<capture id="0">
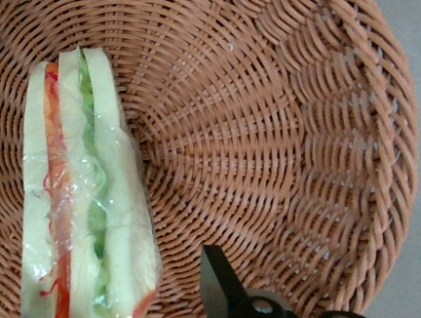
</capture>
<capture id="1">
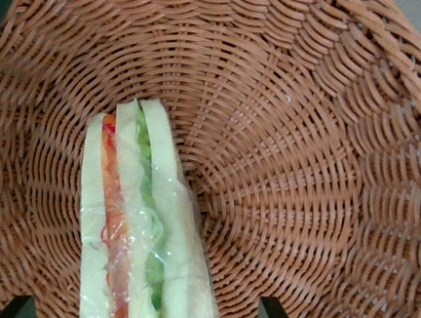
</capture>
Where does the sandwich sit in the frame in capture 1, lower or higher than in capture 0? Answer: Lower.
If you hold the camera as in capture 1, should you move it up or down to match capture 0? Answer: Down.
